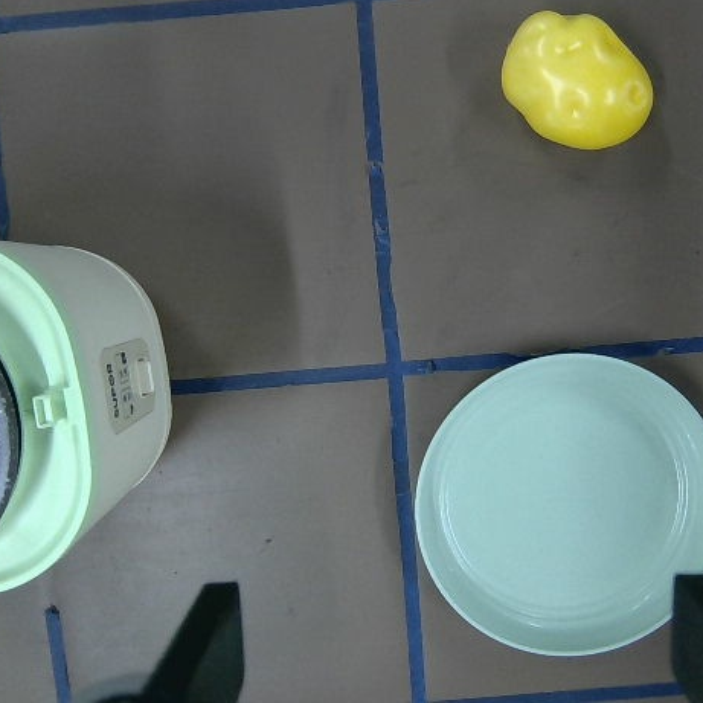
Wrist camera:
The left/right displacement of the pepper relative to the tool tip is 9.0 centimeters to the right.
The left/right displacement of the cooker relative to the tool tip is 16.4 centimeters to the left.
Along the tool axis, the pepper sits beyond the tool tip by 26.4 centimeters.
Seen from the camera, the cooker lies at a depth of 30.9 centimeters.
